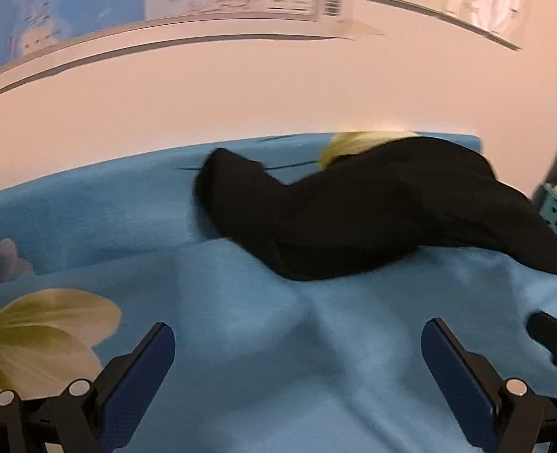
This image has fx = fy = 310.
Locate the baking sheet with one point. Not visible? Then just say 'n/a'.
n/a
